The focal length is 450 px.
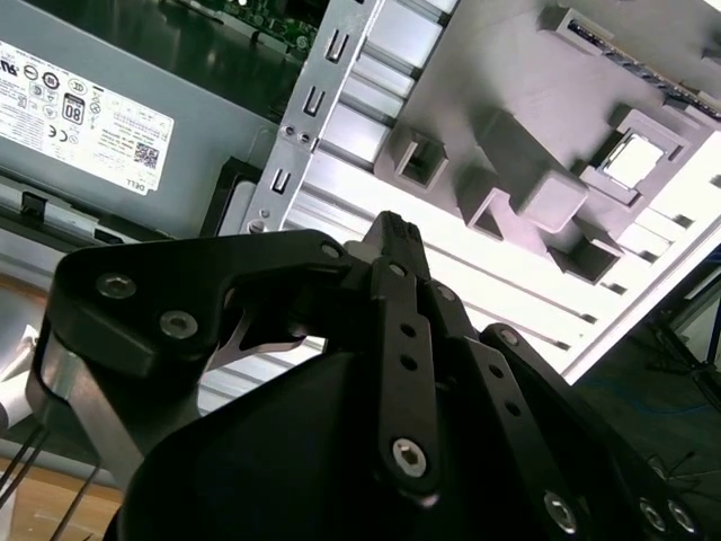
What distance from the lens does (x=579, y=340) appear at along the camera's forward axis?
45.5cm

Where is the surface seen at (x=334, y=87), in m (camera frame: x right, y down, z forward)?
(-0.010, -0.070, 0.171)

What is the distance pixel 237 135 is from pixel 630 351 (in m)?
1.694

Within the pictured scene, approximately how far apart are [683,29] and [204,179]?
330 millimetres

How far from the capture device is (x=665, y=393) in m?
1.640

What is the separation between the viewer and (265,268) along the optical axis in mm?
98

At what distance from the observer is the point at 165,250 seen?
89 millimetres

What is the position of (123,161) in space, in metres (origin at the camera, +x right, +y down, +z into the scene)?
(-0.110, -0.049, 0.205)

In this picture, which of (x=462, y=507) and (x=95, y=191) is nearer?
(x=462, y=507)

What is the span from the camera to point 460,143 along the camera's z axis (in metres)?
0.346

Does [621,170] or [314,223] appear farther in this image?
[314,223]

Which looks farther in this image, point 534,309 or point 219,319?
point 534,309

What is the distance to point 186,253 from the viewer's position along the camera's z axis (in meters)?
0.092

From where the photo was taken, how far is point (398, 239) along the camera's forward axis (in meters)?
0.146

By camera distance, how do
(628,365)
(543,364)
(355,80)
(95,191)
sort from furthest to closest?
(628,365)
(355,80)
(95,191)
(543,364)

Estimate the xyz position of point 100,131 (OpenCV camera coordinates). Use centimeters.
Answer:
(-11.6, -6.2, 19.9)

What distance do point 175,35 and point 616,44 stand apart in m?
0.288

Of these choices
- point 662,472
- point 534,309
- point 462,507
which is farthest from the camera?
point 662,472

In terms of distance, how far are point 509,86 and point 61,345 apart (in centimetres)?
32.9

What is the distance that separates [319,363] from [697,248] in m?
0.437

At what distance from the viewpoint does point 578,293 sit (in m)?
0.423

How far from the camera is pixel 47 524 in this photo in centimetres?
90.0

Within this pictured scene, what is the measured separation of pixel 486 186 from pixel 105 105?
0.251 metres
